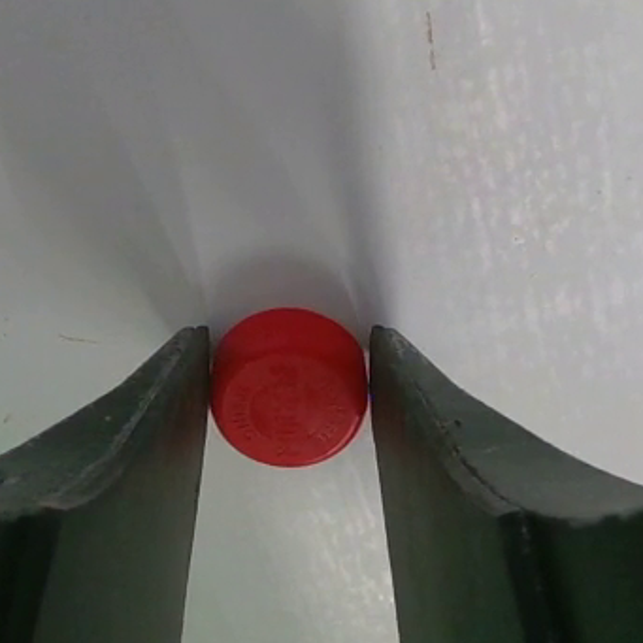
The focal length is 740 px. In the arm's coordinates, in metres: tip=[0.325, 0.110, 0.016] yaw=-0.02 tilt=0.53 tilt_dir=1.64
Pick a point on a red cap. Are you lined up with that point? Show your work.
Red cap: pixel (287, 385)
Where the gripper would land: (287, 346)
Gap right in the image ~ 0.001 m
Gap up in the image ~ -0.004 m
Image right, in the arm's axes = (cos(yaw), sin(yaw)) = (cos(-0.02), sin(-0.02)) = (1.000, -0.020)
Image up, in the arm's axes = (-sin(yaw), cos(yaw)) = (0.020, 1.000)
Move = gap right * image right + gap up * image up = 0.001 * (1.000, -0.020) + (-0.004) * (0.020, 1.000) = (0.001, -0.004) m
Goal = tip + move = (0.325, 0.110) + (0.001, -0.004) = (0.326, 0.106) m
Length of the move = sqrt(0.001**2 + (-0.004)**2) = 0.004 m
Lined up (within 0.02 m)? 0.004 < 0.02, so yes
